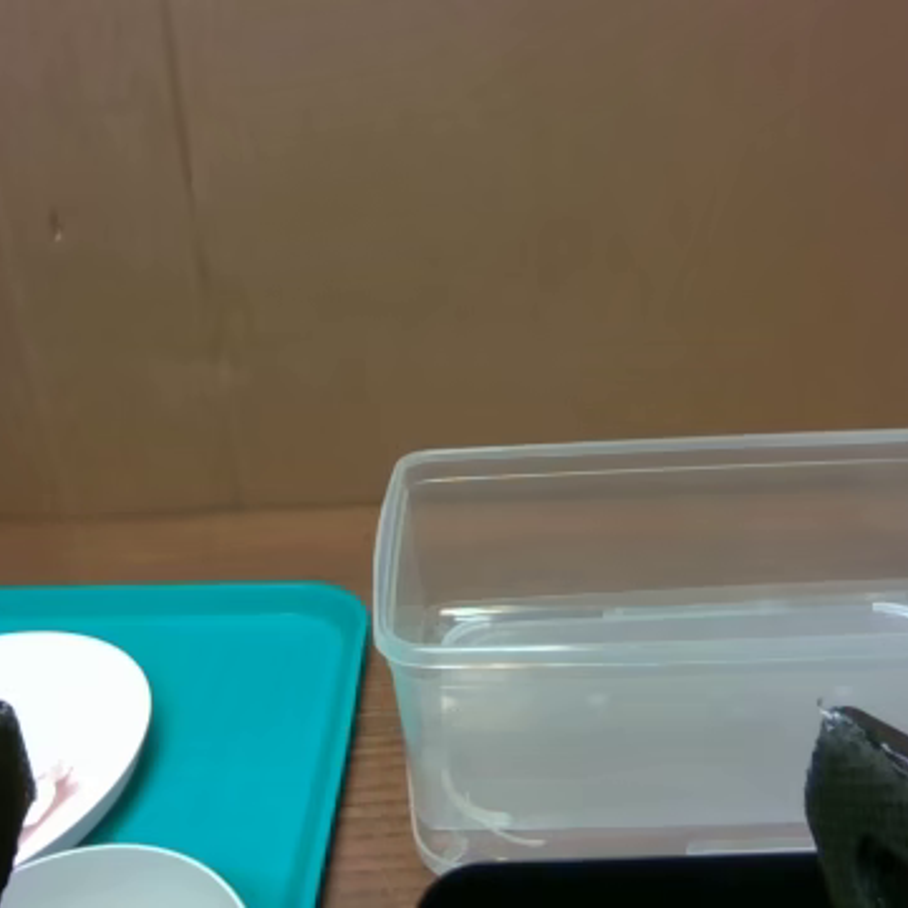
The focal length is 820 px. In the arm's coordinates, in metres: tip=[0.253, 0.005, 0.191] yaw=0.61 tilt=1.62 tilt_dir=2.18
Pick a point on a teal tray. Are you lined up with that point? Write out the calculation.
Teal tray: pixel (245, 682)
Going straight down, the gripper lands: below the image
Offset right in the image ≈ -0.106 m
Offset up in the image ≈ 0.288 m
Image right, in the arm's axes = (cos(yaw), sin(yaw)) = (cos(0.61), sin(0.61)) = (0.820, 0.573)
Image up, in the arm's axes = (-sin(yaw), cos(yaw)) = (-0.573, 0.820)
Move = offset right * image right + offset up * image up = -0.106 * (0.820, 0.573) + 0.288 * (-0.573, 0.820) = (-0.252, 0.175) m
Goal = tip + move = (0.253, 0.005) + (-0.252, 0.175) = (0.001, 0.180) m
Distance to move = sqrt((-0.252)^2 + 0.175^2) = 0.307 m
Lined up (within 0.02 m)? 0.307 >= 0.02, so no
